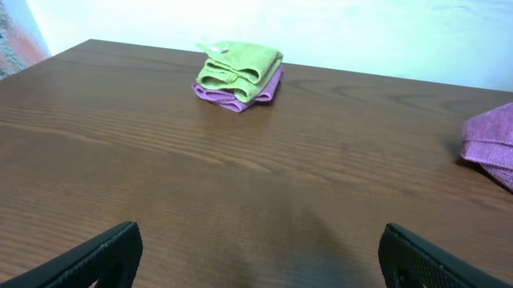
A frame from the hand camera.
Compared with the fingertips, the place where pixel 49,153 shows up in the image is higher.
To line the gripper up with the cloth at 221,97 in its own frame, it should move 6.0 cm to the left and 4.6 cm down.
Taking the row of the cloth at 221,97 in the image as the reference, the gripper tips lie below it.
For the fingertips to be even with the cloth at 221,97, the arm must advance 34.8 cm.
